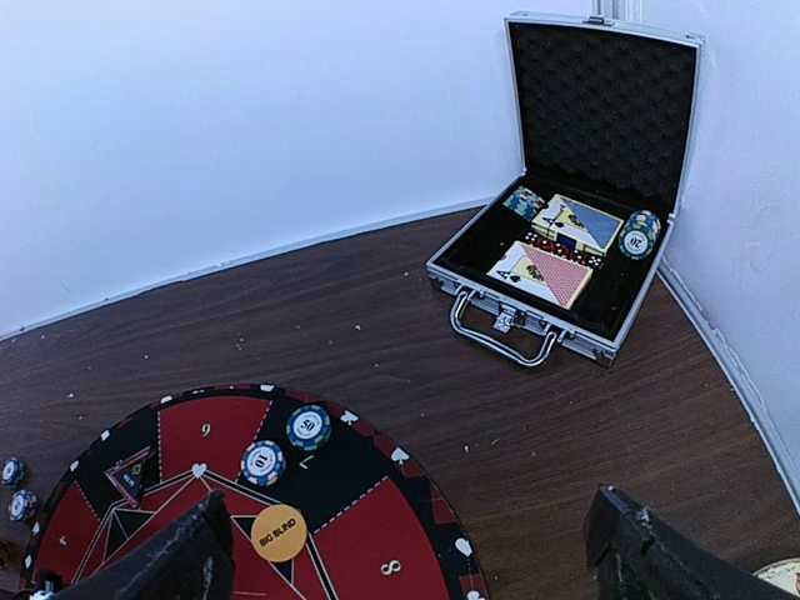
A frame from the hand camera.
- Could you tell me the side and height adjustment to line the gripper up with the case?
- 202 mm right, 137 mm up
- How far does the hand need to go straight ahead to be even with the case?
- approx. 364 mm
